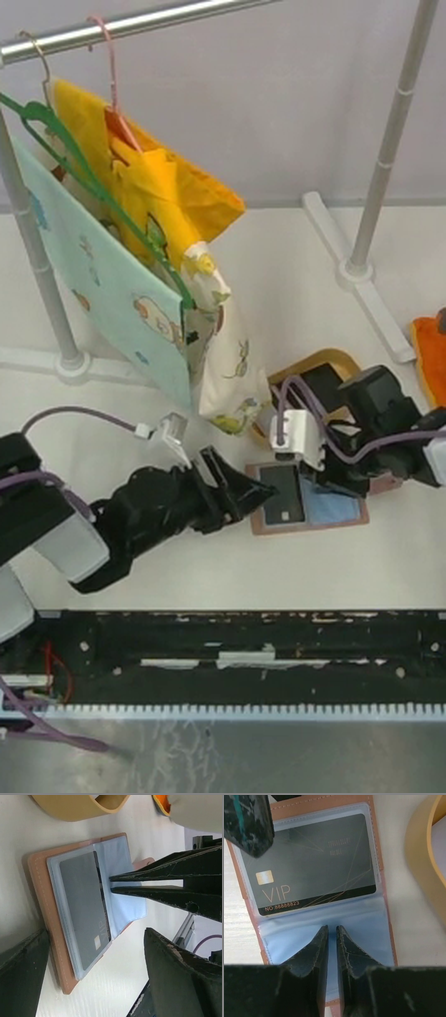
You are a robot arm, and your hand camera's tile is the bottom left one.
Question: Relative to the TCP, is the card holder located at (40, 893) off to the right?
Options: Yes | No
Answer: No

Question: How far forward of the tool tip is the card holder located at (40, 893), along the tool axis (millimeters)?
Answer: 15 millimeters

